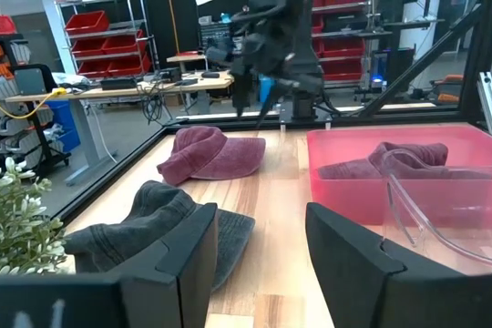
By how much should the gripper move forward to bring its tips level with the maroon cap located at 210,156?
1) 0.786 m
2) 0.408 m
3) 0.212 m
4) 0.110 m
2
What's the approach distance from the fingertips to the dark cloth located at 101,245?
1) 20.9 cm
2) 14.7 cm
2
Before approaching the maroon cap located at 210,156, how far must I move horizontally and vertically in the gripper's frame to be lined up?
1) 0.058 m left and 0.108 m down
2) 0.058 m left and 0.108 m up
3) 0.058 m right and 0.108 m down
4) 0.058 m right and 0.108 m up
1
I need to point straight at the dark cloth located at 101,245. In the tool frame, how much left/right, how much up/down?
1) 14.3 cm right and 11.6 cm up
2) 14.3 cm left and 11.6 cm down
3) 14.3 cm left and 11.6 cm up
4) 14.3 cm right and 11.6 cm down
2
